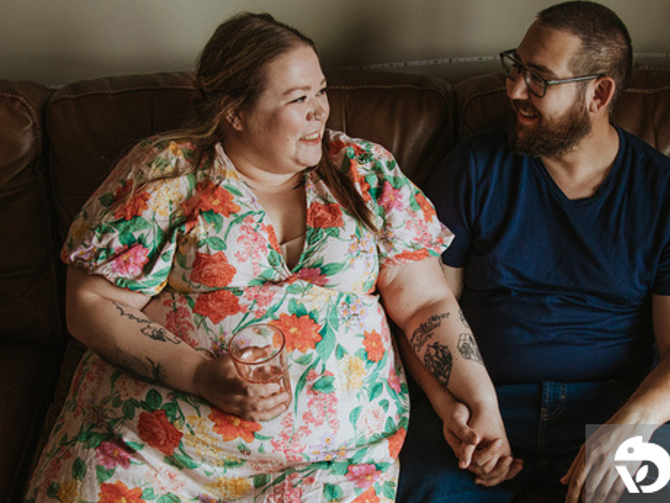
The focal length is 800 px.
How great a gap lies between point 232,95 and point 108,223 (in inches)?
14.0

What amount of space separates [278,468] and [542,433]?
1.81 feet

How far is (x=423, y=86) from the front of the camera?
1.98m

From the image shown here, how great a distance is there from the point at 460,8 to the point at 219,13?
672mm

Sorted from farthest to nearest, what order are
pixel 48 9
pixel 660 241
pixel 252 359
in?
pixel 48 9 → pixel 660 241 → pixel 252 359

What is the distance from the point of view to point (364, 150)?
1755 mm

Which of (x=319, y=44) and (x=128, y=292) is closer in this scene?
(x=128, y=292)

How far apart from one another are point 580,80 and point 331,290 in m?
0.67

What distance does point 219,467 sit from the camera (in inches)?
59.7

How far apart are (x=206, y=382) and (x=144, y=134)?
74 cm

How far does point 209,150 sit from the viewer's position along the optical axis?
5.55 ft

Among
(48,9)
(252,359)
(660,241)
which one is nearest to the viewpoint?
(252,359)

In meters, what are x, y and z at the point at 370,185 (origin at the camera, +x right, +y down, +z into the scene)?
(0.08, -0.14, 1.71)

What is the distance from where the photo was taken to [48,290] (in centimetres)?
202

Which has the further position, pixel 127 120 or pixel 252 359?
pixel 127 120

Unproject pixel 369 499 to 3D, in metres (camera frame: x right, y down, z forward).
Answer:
(0.06, 0.46, 1.49)

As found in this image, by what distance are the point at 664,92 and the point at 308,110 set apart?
917mm

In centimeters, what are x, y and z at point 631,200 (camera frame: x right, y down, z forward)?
(64, -11, 171)

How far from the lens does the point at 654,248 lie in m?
1.69

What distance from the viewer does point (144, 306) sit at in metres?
1.63

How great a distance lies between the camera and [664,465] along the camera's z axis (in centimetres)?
155

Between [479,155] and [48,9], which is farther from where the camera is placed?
[48,9]

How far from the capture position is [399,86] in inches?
77.7
